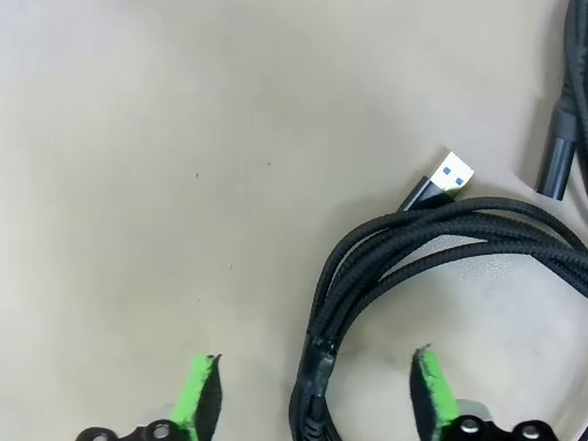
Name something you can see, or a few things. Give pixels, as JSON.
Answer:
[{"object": "braided cable", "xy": [327, 299]}]

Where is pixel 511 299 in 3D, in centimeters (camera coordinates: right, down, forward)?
(8.3, 2.9, 14.4)

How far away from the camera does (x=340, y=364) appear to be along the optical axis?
15.9 centimetres

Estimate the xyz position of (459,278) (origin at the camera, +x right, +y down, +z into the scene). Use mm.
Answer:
(60, 21, 144)

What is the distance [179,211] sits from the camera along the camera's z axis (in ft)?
0.492

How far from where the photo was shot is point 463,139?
132 millimetres

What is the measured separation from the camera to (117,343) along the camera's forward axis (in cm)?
17.0

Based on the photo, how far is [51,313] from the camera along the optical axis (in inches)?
6.74

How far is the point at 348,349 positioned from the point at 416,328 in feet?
0.090

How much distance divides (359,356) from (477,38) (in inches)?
4.93

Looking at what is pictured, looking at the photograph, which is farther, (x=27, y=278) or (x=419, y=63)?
(x=27, y=278)

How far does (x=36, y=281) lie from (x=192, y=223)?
0.287ft

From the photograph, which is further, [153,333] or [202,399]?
[153,333]

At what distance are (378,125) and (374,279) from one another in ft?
0.172

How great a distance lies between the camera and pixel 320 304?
0.144 meters

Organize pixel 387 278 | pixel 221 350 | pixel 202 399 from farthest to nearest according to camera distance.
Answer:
pixel 221 350
pixel 387 278
pixel 202 399

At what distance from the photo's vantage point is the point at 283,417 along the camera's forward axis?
0.170 m

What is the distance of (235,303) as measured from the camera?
0.515 ft
